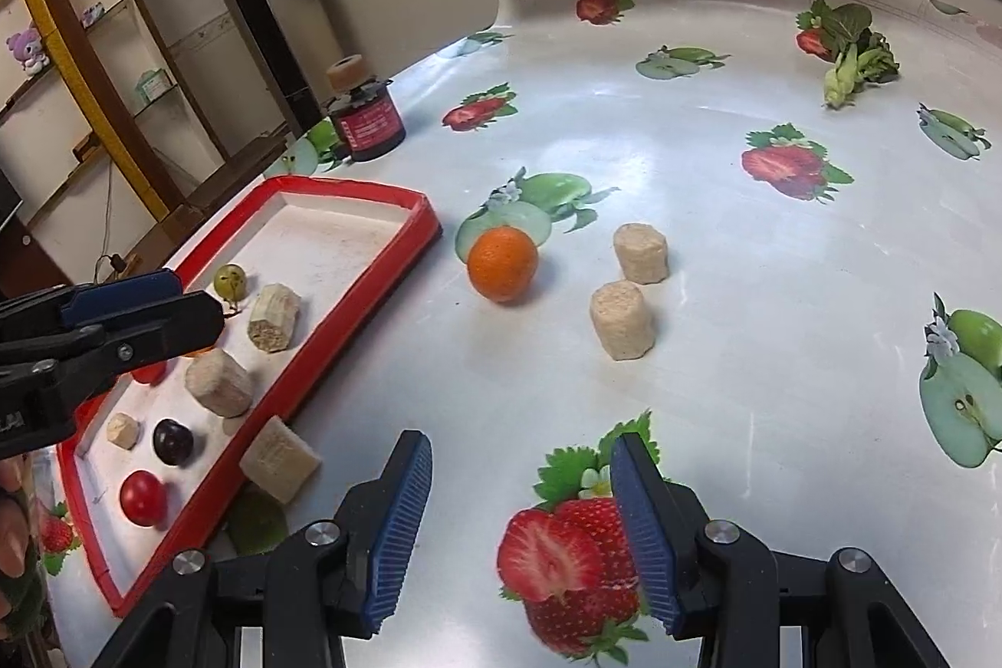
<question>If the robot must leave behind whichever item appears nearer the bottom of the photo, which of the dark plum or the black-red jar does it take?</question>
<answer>the black-red jar</answer>
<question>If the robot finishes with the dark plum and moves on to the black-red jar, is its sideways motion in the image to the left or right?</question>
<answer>right</answer>
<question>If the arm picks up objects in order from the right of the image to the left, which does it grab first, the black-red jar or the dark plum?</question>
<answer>the black-red jar</answer>
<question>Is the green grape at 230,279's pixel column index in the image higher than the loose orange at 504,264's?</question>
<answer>no</answer>
